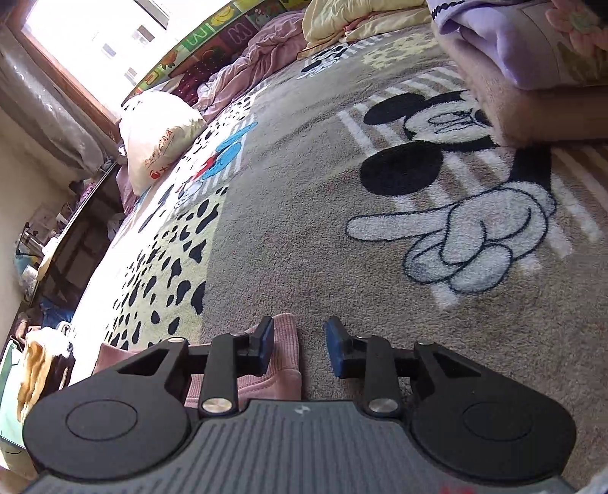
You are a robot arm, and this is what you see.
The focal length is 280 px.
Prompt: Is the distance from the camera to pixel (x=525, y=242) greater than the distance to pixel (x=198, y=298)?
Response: No

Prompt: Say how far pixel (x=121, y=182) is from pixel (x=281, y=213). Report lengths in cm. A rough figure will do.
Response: Approx. 132 cm

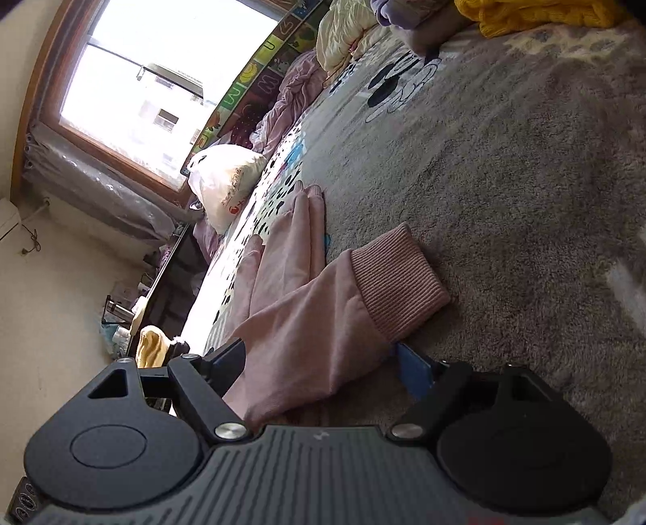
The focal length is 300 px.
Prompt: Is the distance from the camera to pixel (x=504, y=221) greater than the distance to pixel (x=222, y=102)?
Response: No

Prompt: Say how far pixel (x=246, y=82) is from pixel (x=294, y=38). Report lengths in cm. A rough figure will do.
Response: Approx. 38 cm

